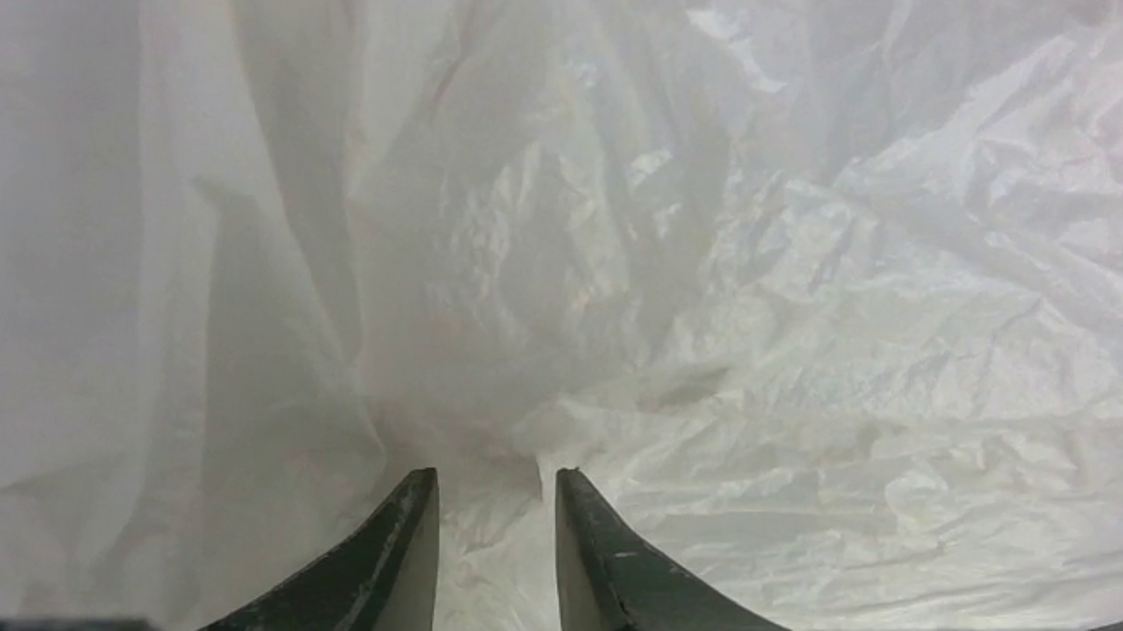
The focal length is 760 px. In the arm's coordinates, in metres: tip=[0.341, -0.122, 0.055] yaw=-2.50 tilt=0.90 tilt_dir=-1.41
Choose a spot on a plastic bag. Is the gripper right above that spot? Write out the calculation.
Plastic bag: at (227, 241)
Going straight down, the gripper lands at: (427, 461)
Gap right in the picture ~ -0.040 m
Gap up in the picture ~ 0.050 m
Picture right, in the arm's axes = (cos(yaw), sin(yaw)) = (cos(-2.50), sin(-2.50)) = (-0.801, -0.598)
Picture up, in the arm's axes = (-sin(yaw), cos(yaw)) = (0.598, -0.801)
Move = gap right * picture right + gap up * picture up = -0.040 * (-0.801, -0.598) + 0.050 * (0.598, -0.801) = (0.062, -0.016) m
Goal = tip + move = (0.341, -0.122) + (0.062, -0.016) = (0.403, -0.138) m
Distance to move = sqrt(0.062**2 + (-0.016)**2) = 0.064 m
Lined up (within 0.02 m)? 0.064 >= 0.02, so no
